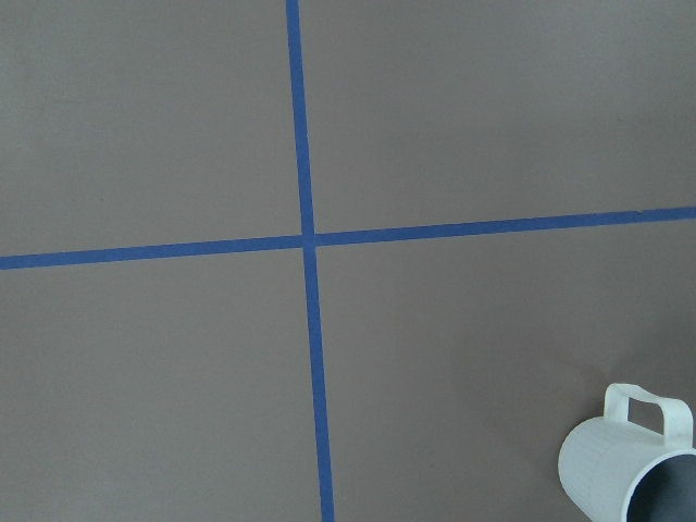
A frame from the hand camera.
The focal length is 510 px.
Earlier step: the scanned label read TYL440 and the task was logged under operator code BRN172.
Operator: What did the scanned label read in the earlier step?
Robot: The scanned label read TYL440.
Operator: depth check: the cup near (635, 458) beyond point (547, 239)?
Robot: Nope.
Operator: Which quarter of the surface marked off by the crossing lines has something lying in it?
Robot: The bottom right one
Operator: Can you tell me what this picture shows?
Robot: A white mug with a dark inside lies on its side on a plain grey surface divided by two crossing blue lines.
Operator: Measure point (282, 169) to the cup near (635, 458), straight line. Answer in a sentence.
Robot: Taking depth into account, point (282, 169) and the cup near (635, 458) are 0.314 metres apart.
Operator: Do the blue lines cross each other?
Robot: Yes, the two blue lines cross each other.
